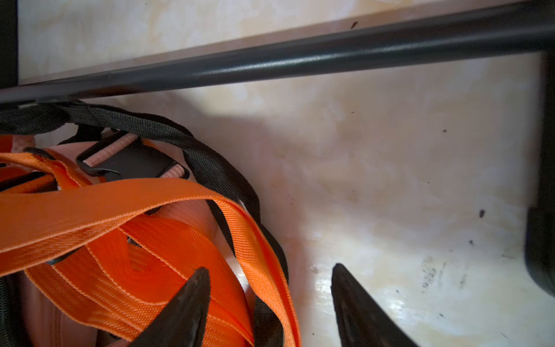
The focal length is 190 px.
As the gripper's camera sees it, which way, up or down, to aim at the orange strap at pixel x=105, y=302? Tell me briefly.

Down, as the camera sees it.

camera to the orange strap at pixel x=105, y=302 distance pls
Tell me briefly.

Depth: 127 millimetres.

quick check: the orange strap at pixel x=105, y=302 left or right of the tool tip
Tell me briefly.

The answer is left.

